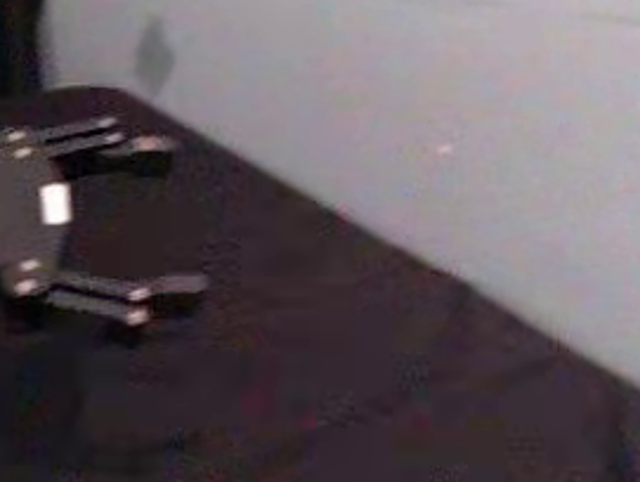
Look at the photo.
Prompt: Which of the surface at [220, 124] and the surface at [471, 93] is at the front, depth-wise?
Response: The surface at [471, 93]

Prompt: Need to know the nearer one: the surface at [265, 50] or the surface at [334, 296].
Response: The surface at [334, 296]

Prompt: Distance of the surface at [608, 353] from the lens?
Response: 53 cm

